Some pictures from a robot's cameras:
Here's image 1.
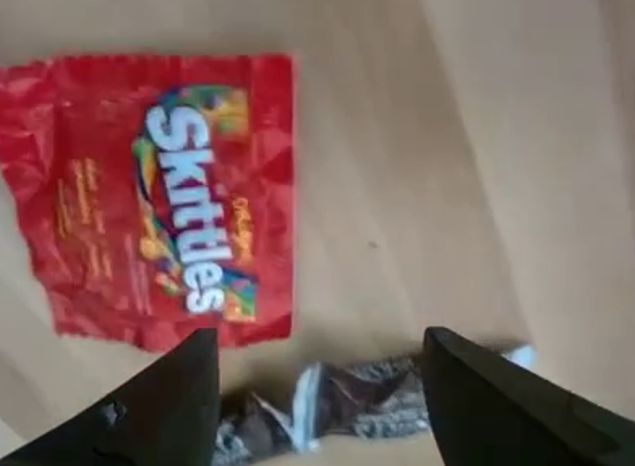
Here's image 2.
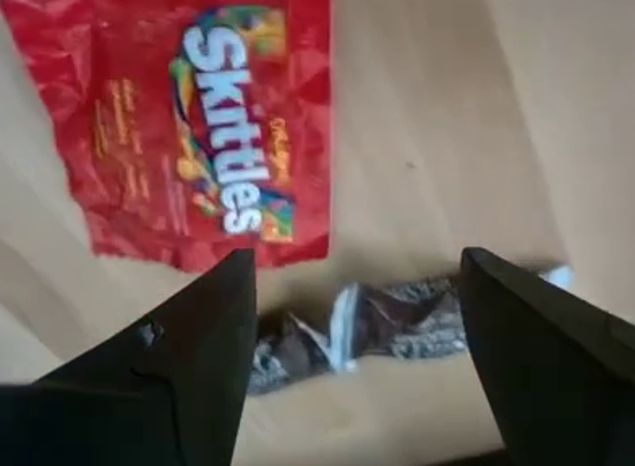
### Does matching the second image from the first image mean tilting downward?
Yes

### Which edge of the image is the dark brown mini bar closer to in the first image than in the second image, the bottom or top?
Bottom

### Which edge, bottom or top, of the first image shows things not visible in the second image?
Top

